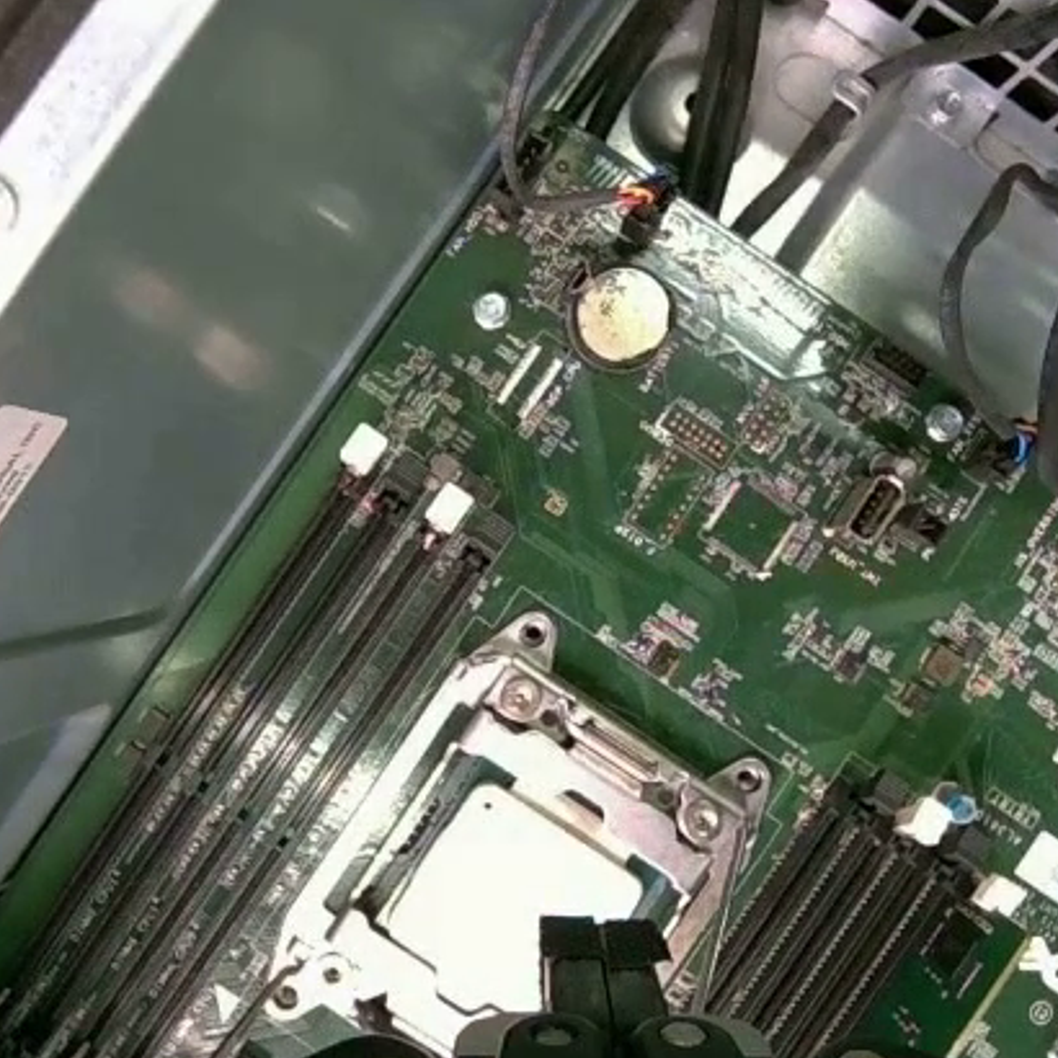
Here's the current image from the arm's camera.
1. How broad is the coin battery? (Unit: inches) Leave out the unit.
0.9
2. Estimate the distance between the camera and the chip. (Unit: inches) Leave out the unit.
8.3
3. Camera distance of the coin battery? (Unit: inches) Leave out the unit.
8.4
